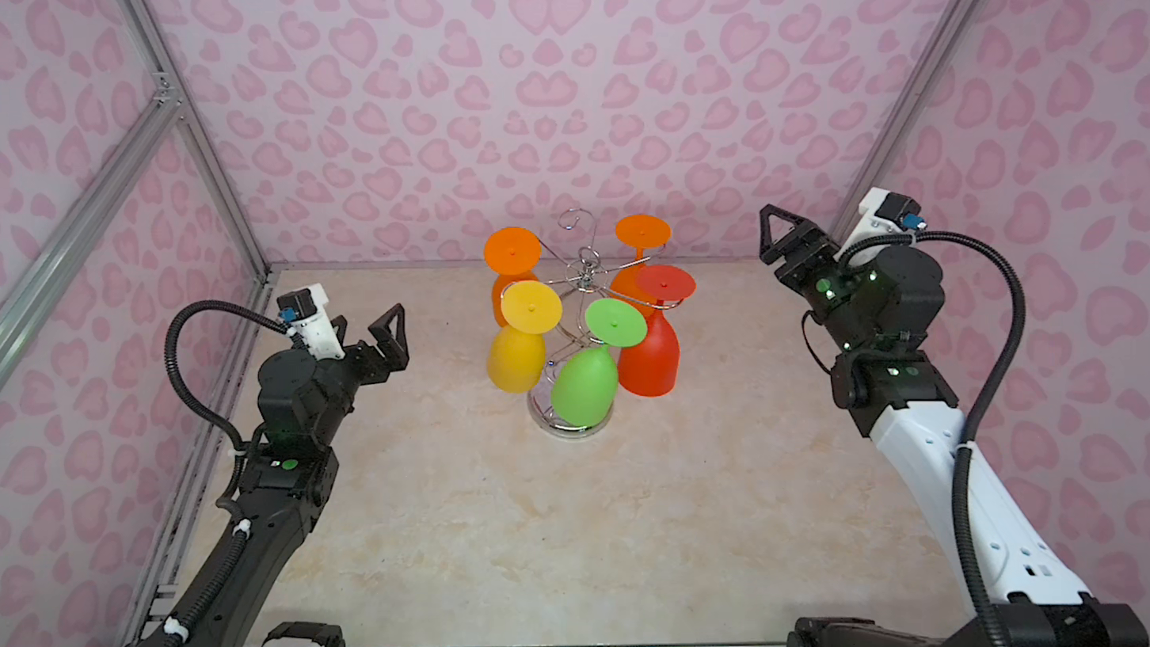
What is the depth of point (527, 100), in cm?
99.7
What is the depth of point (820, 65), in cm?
94.5
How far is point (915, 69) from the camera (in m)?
0.946
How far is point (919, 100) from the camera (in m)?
0.957
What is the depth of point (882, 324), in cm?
56.4
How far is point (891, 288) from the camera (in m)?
0.545
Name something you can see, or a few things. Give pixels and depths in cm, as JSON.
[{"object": "green plastic wine glass", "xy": [614, 325], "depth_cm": 70.1}, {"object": "red plastic wine glass", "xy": [654, 364], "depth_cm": 81.5}, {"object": "yellow plastic wine glass", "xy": [519, 345], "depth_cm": 79.7}]
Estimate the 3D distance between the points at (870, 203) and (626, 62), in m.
0.459
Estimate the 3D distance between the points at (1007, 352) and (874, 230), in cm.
17.0
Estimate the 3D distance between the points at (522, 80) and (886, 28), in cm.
56.0
